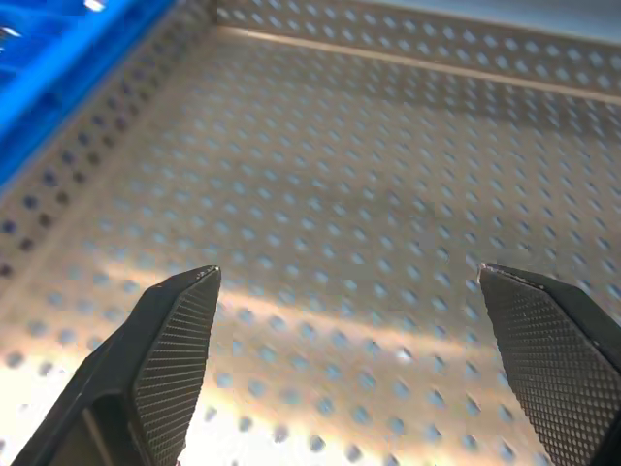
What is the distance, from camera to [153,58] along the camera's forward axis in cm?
26.2

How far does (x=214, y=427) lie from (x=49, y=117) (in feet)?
0.580

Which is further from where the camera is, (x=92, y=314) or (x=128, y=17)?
(x=128, y=17)

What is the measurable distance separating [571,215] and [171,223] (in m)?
0.254

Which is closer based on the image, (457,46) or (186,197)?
(186,197)

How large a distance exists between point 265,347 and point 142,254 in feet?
0.283

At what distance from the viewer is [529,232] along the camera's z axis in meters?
0.237

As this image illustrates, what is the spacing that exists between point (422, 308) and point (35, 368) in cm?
19.0

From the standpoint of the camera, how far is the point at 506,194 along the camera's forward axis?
25.3 centimetres

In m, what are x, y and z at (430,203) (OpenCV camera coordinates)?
(0.081, -0.020, 0.245)

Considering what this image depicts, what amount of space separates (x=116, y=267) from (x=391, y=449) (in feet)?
0.535

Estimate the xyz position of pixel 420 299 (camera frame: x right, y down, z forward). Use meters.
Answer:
(0.063, 0.035, 0.206)

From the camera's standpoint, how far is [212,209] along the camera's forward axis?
9.10 inches

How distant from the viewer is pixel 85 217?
22.1 cm

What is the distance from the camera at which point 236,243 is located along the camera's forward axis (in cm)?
22.0

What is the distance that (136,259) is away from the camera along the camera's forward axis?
8.23 inches

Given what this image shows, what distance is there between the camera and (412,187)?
251 mm

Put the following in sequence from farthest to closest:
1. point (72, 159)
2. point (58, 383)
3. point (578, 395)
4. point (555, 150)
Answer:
point (555, 150) > point (72, 159) > point (58, 383) > point (578, 395)

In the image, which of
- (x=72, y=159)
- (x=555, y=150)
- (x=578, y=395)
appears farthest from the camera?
(x=555, y=150)

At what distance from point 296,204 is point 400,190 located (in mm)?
69

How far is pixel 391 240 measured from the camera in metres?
0.227

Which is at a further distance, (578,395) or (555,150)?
(555,150)

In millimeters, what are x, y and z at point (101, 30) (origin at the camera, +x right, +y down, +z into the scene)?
(-117, -118, 219)
